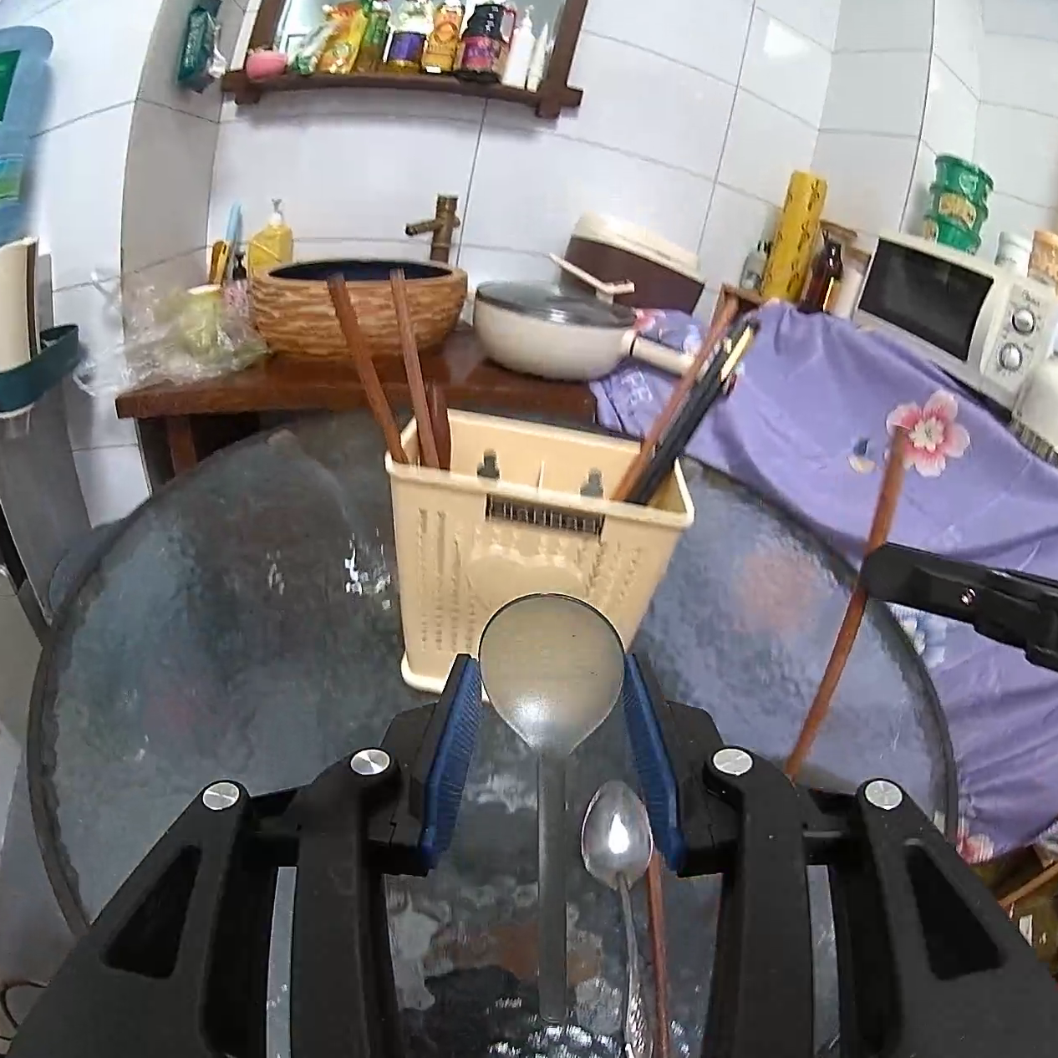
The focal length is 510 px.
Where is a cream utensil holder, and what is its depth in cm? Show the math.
Pixel: (540, 549)
Opposite edges: (396, 554), (684, 531)
Apparent span = √((684 - 396)² + (554 - 531)²) = 289 px
Actual span ≈ 13.9 cm
Distance = focal length × actual span / apparent span = 510 × 13.9 / 289 = 24.5 cm
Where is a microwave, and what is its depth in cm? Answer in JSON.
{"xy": [949, 307], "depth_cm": 68.9}
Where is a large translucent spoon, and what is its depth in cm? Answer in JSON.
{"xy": [552, 683], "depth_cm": 13.0}
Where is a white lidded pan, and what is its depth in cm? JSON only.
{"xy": [556, 323], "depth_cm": 73.6}
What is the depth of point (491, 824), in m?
0.242
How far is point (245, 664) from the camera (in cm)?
29.0
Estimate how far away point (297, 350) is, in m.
0.697
